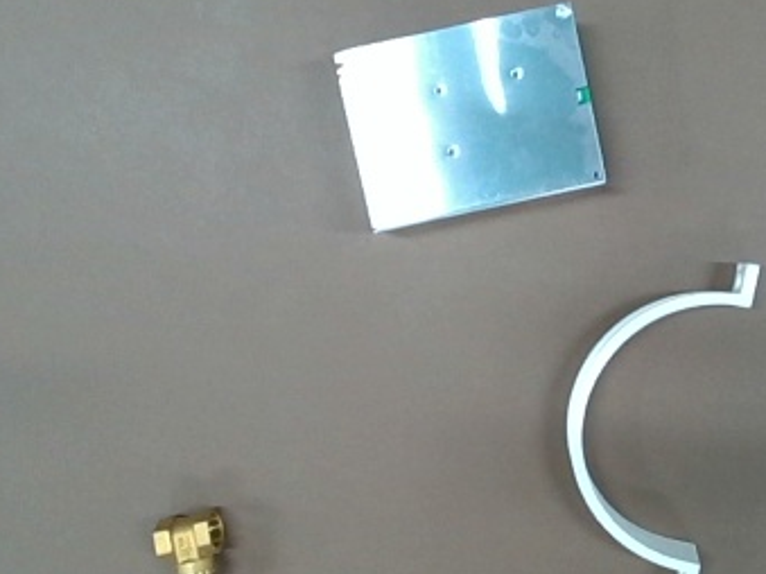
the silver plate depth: 47.0 centimetres
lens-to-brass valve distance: 51.4 centimetres
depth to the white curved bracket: 50.4 centimetres
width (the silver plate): 13.2 centimetres
